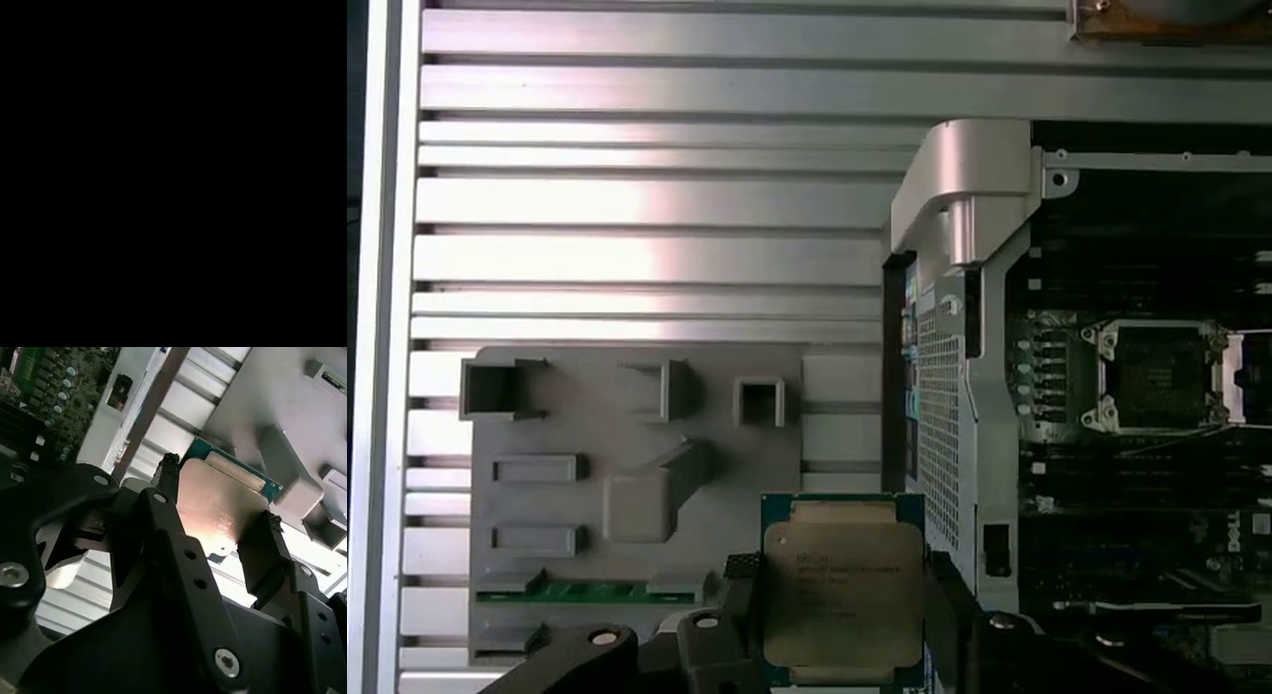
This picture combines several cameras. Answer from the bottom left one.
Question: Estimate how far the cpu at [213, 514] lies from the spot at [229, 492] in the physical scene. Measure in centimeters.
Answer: 1.3

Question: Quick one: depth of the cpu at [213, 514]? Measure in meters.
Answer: 0.148

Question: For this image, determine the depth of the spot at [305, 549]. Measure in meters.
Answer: 0.442

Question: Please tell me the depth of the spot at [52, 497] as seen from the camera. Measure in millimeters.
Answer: 90

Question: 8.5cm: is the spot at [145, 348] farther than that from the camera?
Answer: Yes.

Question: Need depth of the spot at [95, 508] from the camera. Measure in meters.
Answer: 0.102

